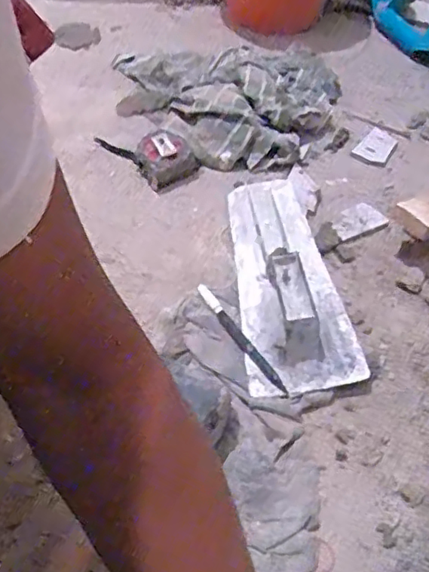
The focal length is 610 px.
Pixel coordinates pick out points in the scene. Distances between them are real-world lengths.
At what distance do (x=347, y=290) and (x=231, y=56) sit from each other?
1.351 ft

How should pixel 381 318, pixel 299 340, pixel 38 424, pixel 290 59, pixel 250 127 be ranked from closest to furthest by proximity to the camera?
pixel 38 424, pixel 299 340, pixel 381 318, pixel 250 127, pixel 290 59

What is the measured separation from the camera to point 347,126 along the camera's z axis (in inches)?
33.67

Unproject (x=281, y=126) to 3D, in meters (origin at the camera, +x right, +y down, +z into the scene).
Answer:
(0.087, -0.207, 0.791)

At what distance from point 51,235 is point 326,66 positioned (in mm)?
778

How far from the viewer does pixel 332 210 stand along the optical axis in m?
0.740

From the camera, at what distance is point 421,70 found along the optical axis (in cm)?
97.2

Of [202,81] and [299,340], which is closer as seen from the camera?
[299,340]

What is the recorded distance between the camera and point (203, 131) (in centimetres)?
78.9

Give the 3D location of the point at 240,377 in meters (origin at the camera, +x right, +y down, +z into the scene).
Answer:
(0.025, 0.088, 0.579)

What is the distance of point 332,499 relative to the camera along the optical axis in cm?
50.7

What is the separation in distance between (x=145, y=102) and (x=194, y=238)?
261 mm

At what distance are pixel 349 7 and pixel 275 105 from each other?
43.0cm

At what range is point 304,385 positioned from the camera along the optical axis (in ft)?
1.853

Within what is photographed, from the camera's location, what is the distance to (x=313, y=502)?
0.502 meters

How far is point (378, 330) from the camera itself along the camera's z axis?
0.624 meters

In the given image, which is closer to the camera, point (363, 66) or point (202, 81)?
point (202, 81)

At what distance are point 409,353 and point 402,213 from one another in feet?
0.518

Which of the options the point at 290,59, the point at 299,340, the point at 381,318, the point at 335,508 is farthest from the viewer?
the point at 290,59

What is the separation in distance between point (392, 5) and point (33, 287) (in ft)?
3.093

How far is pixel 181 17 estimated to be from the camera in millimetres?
1047

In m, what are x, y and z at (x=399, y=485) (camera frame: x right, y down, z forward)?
(0.160, 0.172, 0.516)

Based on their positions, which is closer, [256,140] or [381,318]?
[381,318]
